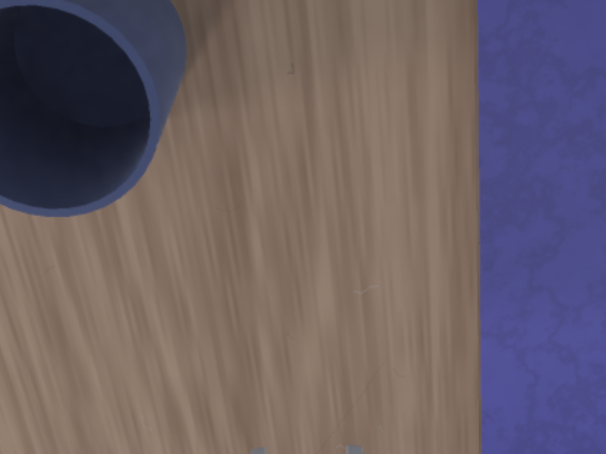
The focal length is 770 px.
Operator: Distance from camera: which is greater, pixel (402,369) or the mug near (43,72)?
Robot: pixel (402,369)
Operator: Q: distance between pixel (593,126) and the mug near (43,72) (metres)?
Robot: around 1.011 m
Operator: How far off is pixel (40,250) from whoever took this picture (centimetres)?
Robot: around 35.1 cm
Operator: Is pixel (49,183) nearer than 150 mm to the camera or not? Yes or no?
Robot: no
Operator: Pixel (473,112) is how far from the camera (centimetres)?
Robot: around 33.0 cm
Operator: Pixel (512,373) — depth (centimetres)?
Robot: around 135.9 cm
